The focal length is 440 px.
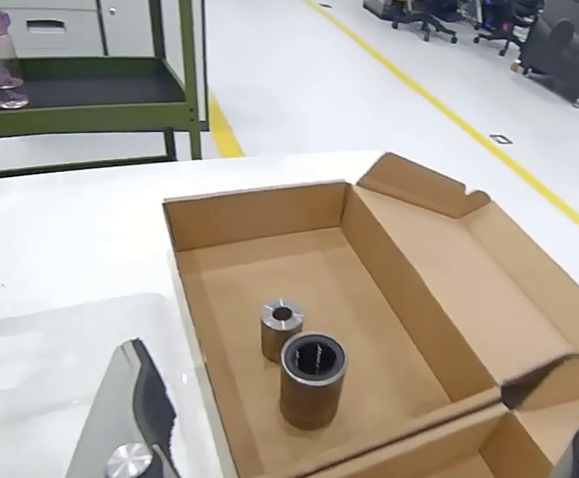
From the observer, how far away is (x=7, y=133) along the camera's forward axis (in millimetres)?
1086

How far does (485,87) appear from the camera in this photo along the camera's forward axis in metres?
2.834

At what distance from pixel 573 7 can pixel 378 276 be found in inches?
128.45

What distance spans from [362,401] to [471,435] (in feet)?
0.347

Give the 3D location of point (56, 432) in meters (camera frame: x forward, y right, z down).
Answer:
(0.360, -0.184, 0.152)

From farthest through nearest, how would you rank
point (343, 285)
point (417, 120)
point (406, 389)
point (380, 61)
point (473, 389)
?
point (380, 61)
point (417, 120)
point (343, 285)
point (406, 389)
point (473, 389)

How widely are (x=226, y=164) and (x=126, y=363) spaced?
58.3 cm

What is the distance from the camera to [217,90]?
2.370m

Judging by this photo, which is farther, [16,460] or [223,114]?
[223,114]

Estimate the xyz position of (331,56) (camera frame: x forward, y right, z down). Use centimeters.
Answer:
(290.0, 26.6, -113.6)

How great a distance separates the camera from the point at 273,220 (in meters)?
0.536

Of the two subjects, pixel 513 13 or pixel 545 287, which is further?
pixel 513 13

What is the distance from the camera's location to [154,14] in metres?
1.396

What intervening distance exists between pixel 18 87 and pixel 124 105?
25.7 cm

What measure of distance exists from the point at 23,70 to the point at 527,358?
4.562 feet

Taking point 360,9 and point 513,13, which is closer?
point 513,13

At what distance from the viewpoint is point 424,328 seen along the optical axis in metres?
0.407

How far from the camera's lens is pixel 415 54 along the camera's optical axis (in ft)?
10.347

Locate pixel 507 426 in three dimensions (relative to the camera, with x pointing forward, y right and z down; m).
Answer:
(0.296, 0.166, 0.145)

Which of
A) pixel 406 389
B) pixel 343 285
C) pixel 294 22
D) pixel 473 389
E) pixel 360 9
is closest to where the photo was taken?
pixel 473 389

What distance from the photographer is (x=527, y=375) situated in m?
0.303

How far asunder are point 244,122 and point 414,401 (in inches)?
75.03

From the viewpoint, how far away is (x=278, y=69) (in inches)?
104.20
